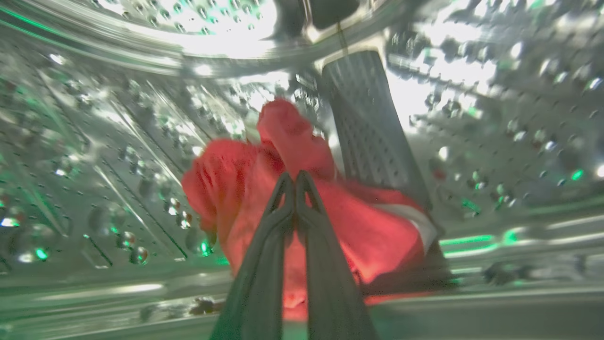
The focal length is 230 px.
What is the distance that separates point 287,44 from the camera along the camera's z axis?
296mm

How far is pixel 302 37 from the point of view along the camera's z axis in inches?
11.50

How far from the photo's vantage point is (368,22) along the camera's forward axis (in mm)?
269

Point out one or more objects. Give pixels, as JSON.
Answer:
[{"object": "white panel", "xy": [423, 226]}, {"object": "ribbed grey drum paddle", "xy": [367, 127]}]

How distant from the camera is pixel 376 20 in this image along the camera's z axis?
0.265m
